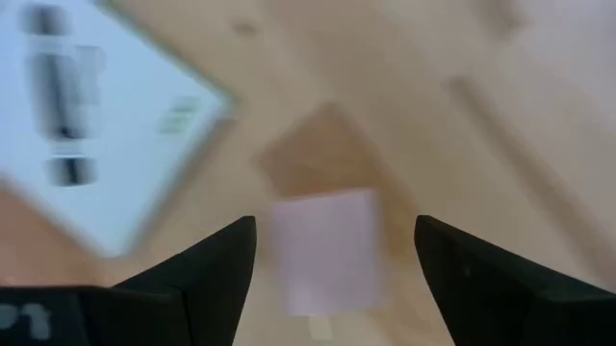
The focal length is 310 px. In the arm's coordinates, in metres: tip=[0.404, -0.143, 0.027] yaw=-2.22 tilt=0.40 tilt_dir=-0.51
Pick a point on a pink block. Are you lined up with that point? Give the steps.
Pink block: pixel (327, 252)
Spot straight below the gripper: (337, 221)
Error right in the image ~ -0.005 m
Error up in the image ~ -0.014 m
Image right, in the arm's axes = (cos(yaw), sin(yaw)) = (cos(-2.22), sin(-2.22)) = (-0.605, -0.797)
Image up, in the arm's axes = (-sin(yaw), cos(yaw)) = (0.797, -0.605)
Move = error right * image right + error up * image up = -0.005 * (-0.605, -0.797) + (-0.014) * (0.797, -0.605) = (-0.008, 0.012) m
New position = tip + move = (0.404, -0.143) + (-0.008, 0.012) = (0.396, -0.131) m
Distance to move = sqrt((-0.008)**2 + 0.012**2) = 0.014 m
Lined up (within 0.02 m)? 0.014 < 0.02, so yes
